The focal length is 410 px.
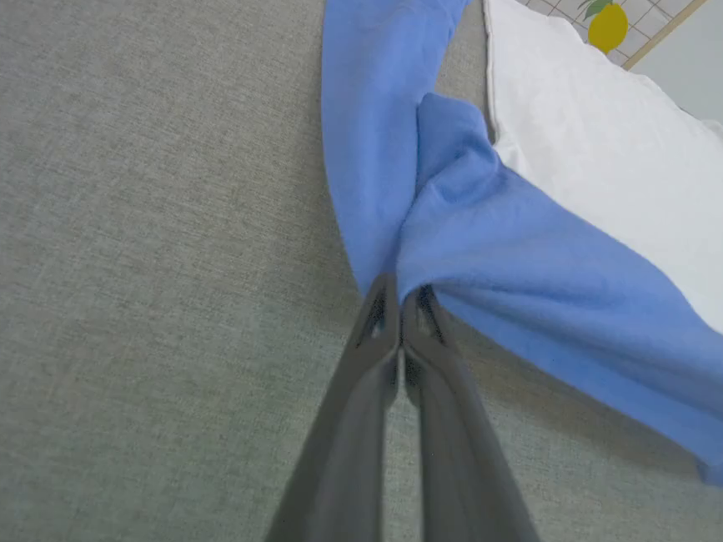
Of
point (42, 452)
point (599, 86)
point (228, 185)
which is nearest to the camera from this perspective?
point (42, 452)

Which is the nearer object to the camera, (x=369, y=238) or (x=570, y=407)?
(x=369, y=238)

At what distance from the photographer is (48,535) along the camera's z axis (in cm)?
11.8

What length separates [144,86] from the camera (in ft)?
0.587

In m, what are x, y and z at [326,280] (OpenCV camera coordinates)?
(-0.015, 0.004, 0.170)

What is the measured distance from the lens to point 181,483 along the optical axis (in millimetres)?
133

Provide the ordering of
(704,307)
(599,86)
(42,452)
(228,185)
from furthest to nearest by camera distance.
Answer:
(599,86)
(704,307)
(228,185)
(42,452)

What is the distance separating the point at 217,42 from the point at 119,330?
0.146 metres

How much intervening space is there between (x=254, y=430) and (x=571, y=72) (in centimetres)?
32.6

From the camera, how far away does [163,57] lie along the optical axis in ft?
0.616

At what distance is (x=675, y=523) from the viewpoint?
7.31 inches

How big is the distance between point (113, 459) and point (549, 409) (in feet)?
0.558

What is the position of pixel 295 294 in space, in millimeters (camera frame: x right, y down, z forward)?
(-26, 9, 165)

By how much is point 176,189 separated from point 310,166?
58 millimetres

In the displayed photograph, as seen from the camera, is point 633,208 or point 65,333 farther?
point 633,208

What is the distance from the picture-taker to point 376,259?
15.2cm

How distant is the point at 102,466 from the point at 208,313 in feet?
0.183

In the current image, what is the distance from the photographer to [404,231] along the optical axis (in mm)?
156

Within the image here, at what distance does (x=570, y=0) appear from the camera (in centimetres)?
72.1

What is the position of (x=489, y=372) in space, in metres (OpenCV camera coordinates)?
(0.056, 0.045, 0.180)

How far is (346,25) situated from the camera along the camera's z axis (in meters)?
0.227

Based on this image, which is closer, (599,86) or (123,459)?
(123,459)

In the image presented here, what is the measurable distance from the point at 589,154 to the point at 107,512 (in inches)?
11.95
